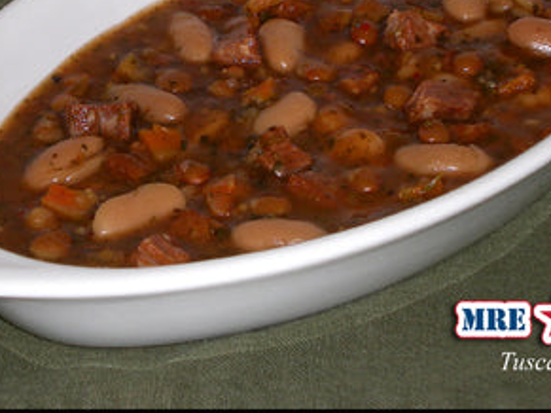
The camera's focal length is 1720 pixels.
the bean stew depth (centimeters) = 37.4
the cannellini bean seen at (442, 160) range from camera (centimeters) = 35.5
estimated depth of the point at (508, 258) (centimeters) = 35.7
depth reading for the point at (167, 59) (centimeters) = 39.9
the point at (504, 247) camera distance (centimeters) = 36.0
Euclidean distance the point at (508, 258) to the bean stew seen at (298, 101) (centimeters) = 5.7
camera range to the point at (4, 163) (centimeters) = 37.2
